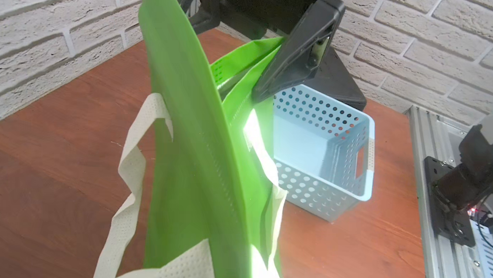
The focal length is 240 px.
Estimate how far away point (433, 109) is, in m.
0.688
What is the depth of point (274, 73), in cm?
17.5
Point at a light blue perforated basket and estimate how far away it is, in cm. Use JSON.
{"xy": [321, 130], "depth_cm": 51.3}
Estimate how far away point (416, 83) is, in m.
0.663
